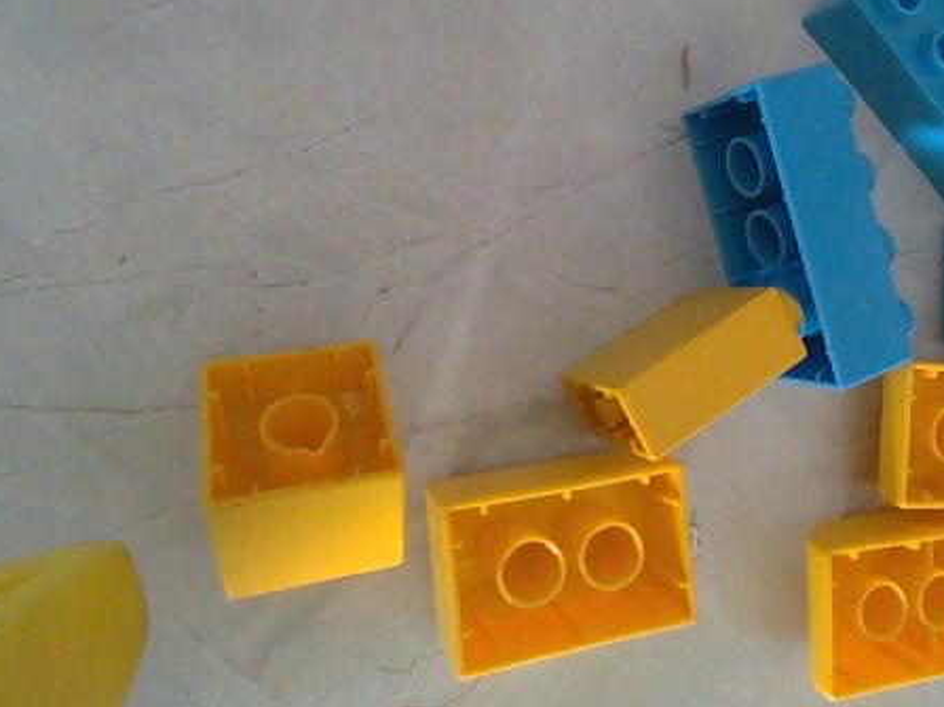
Which way would a fan aimed from the yellow-orange lego at (888, 575) at the yellow lego brick at (558, 556) push the air, left or right as seen by the camera?
(A) right
(B) left
(B) left

If the gripper were lined up over the yellow lego brick at (558, 556) but meant to reach the yellow-orange lego at (888, 575), which way should it shift in the image, right or left?
(A) left
(B) right
(B) right

The blue brick at (911, 26) would linger in the frame longest under a pan in which direction, left or right?
(A) left
(B) right
(B) right

Right or left: which direction should I push the blue brick at (911, 26) to widen its gap from the photo's centre line?
(A) left
(B) right
(B) right

